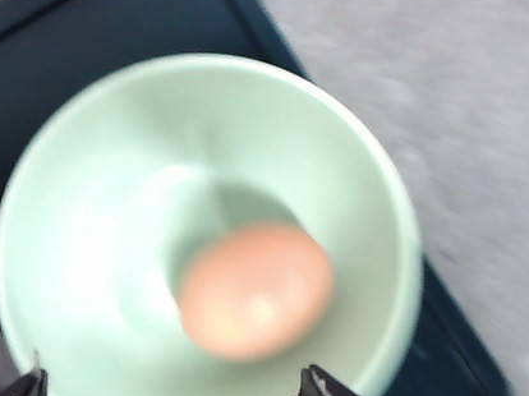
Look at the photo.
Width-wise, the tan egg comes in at 2.5 inches.
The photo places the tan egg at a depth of 8.9 inches.
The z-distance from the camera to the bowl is 9.2 inches.
